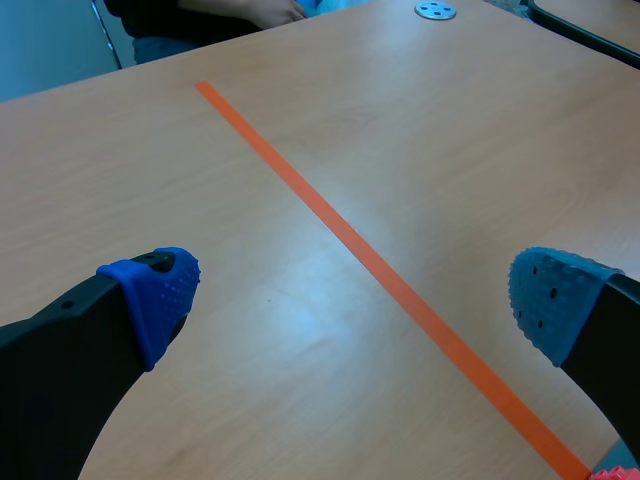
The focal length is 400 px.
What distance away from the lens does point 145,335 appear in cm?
9.2

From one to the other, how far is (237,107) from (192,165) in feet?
0.367

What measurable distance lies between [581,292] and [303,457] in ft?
0.773

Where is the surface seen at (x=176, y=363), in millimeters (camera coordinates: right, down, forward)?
(-113, 89, 300)

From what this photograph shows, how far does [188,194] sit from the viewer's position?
40.2cm

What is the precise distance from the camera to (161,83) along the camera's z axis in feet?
1.689

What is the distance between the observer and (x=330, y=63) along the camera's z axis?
1.822 feet

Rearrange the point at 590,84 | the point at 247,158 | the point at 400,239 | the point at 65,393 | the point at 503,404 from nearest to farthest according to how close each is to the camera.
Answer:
the point at 65,393 → the point at 503,404 → the point at 400,239 → the point at 247,158 → the point at 590,84

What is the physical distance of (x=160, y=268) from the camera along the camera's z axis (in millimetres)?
96

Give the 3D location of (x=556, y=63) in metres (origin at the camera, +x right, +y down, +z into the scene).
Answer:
(0.344, -0.272, 0.574)

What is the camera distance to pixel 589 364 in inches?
3.33

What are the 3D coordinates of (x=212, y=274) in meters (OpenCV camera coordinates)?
(-0.098, 0.024, 0.348)

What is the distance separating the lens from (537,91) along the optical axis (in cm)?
53.1

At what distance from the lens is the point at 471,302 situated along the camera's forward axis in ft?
1.112

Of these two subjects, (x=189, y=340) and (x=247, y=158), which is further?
(x=247, y=158)

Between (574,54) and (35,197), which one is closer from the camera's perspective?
(35,197)

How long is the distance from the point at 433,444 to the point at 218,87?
0.475 metres

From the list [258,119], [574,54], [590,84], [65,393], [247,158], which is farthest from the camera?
[574,54]

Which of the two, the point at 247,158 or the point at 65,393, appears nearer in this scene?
the point at 65,393

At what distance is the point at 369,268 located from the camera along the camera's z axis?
35.6 cm

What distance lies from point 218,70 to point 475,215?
39.0cm

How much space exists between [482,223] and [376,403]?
0.211m

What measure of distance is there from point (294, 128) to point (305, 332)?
0.260 metres
